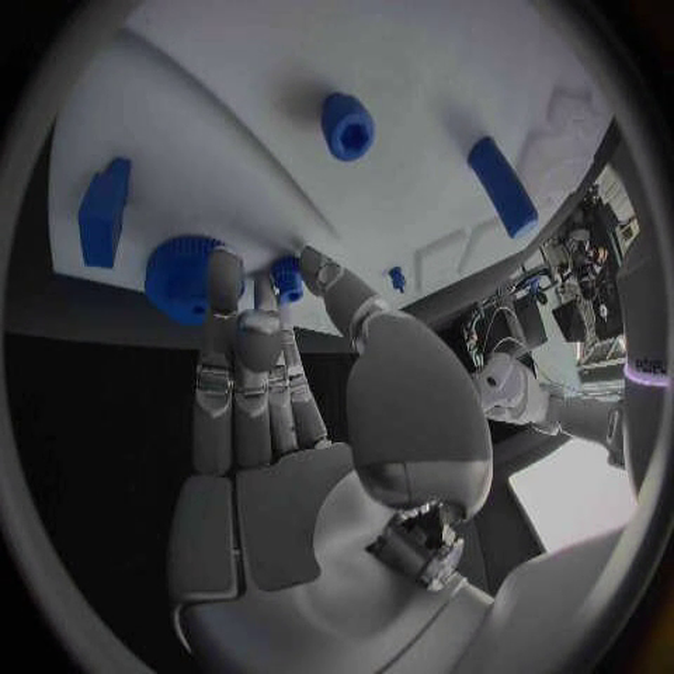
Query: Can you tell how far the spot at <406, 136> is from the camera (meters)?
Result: 0.056 m
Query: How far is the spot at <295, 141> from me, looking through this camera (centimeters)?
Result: 5.0 cm
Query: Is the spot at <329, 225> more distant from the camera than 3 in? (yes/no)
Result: Yes
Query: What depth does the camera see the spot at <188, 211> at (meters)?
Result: 0.066 m
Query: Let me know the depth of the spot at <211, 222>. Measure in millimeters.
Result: 77 mm
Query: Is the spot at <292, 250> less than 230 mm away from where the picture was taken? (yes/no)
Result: Yes
